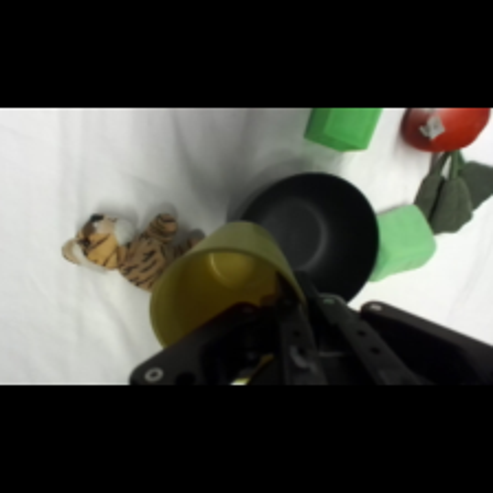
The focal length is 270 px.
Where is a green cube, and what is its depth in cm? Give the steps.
Position in the image: (342, 124)
Edge pixels: (307, 129), (375, 129)
Size in the image = 375 - 307 = 68 px
True size ≈ 7.3 cm
Distance from the camera = focal length * true size / size in the image = 270 * 7.3 / 68 = 29.0 cm
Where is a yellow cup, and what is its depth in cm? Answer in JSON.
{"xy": [214, 289], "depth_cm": 19.0}
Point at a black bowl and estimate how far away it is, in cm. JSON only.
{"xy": [318, 229], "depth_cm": 36.2}
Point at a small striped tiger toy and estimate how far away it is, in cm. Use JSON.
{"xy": [126, 247], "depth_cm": 28.9}
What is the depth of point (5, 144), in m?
0.280
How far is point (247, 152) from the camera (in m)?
0.322
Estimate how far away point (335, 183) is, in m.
0.293
